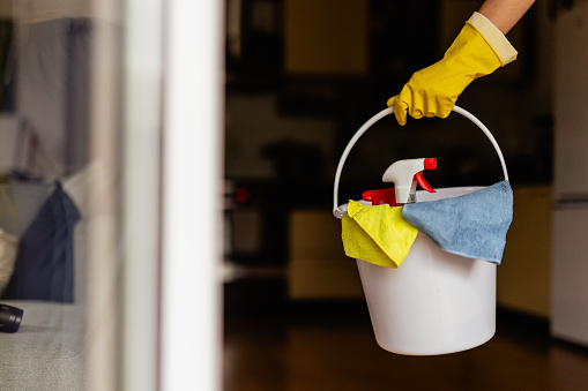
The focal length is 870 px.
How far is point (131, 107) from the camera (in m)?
1.291
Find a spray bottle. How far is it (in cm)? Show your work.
Pixel: (402, 182)
Opposite edges: (372, 203), (436, 159)
Size in the image = sqrt((436 - 372)^2 + (203 - 159)^2) = 78 px
Real size ≈ 12.5 cm
Distance from the camera = focal length * real size / size in the image = 870 * 12.5 / 78 = 139.4 cm
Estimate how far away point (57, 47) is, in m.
1.332
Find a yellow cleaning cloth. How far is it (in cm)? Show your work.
Pixel: (377, 234)
Opposite edges: (342, 220), (409, 247)
Size in the image = sqrt((409 - 342)^2 + (247 - 220)^2) = 72 px
Real size ≈ 11.1 cm
Distance from the camera = focal length * real size / size in the image = 870 * 11.1 / 72 = 134.1 cm
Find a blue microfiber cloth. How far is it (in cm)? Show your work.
Pixel: (467, 222)
Opposite edges: (407, 220), (512, 219)
Size in the image = sqrt((512 - 407)^2 + (220 - 219)^2) = 105 px
Real size ≈ 16.2 cm
Distance from the camera = focal length * real size / size in the image = 870 * 16.2 / 105 = 134.2 cm
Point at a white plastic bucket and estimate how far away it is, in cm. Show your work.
Pixel: (429, 284)
Opposite edges: (389, 108), (440, 353)
Size in the image = sqrt((440 - 389)^2 + (353 - 108)^2) = 250 px
Real size ≈ 40.7 cm
Distance from the camera = focal length * real size / size in the image = 870 * 40.7 / 250 = 141.6 cm
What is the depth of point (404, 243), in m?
1.344
